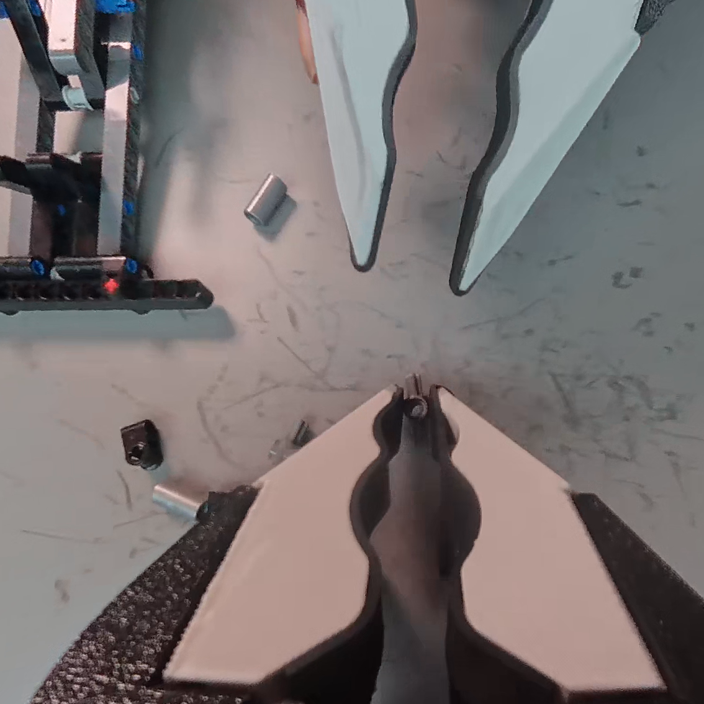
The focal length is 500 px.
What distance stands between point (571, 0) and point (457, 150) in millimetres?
77

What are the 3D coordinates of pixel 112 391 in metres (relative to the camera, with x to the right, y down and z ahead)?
(-0.078, 0.016, 0.180)

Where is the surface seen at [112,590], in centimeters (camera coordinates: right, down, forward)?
(-7.4, 7.5, 15.5)

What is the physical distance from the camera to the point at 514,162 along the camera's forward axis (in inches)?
4.78

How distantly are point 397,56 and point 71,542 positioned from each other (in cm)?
16.3

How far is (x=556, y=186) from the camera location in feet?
0.574

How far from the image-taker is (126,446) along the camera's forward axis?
0.164m

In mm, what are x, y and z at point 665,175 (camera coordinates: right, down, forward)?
(105, -57, 168)

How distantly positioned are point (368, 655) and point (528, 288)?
128 mm

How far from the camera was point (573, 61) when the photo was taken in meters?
0.114

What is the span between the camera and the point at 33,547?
16.5 cm

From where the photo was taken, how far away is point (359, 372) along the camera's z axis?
0.541 ft

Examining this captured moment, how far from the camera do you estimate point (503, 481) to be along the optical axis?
3.65 inches

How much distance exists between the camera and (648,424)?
13.9cm

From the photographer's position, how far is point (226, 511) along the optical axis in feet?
0.297

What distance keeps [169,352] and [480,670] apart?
0.487 feet

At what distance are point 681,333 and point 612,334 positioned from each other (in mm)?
21
